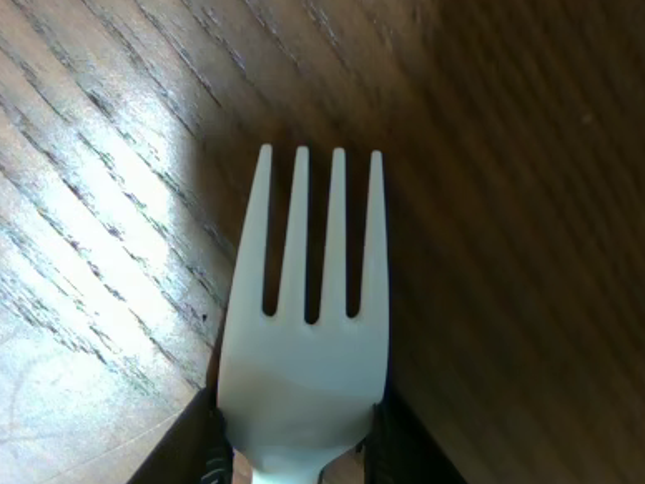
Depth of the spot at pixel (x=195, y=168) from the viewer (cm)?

I'd estimate 7.9 cm.

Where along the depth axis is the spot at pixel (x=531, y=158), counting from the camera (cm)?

Estimated at 8.0 cm.

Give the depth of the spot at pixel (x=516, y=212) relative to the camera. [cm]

Roughly 8.3 cm from the viewpoint.

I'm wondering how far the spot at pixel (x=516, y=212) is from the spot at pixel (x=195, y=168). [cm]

Around 4.8 cm.

